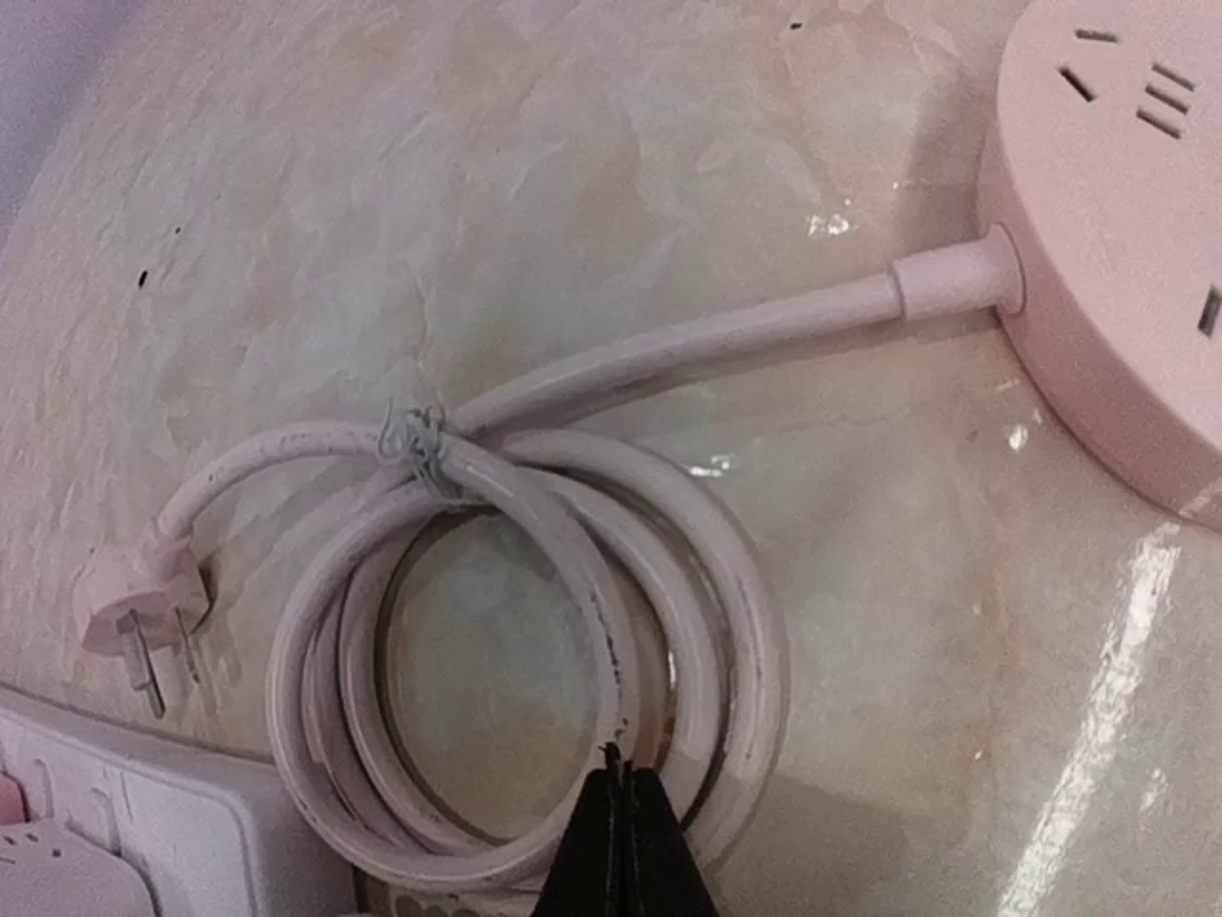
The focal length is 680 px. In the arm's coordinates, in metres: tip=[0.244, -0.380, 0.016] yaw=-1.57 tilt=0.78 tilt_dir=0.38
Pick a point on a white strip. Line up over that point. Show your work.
White strip: at (132, 805)
Going straight down, the gripper lands at: (643, 779)
Error right in the picture ≈ -0.104 m
Error up in the picture ≈ -0.019 m
Picture right, in the arm's axes = (cos(yaw), sin(yaw)) = (cos(-1.57), sin(-1.57)) = (0.001, -1.000)
Picture up, in the arm's axes = (-sin(yaw), cos(yaw)) = (1.000, 0.001)
Move = error right * picture right + error up * picture up = -0.104 * (0.001, -1.000) + (-0.019) * (1.000, 0.001) = (-0.019, 0.104) m
New position = tip + move = (0.244, -0.380) + (-0.019, 0.104) = (0.225, -0.276) m
Length of the move = sqrt((-0.019)^2 + 0.104^2) = 0.106 m
Lined up before moving (within 0.02 m)? 0.106 >= 0.02, so no
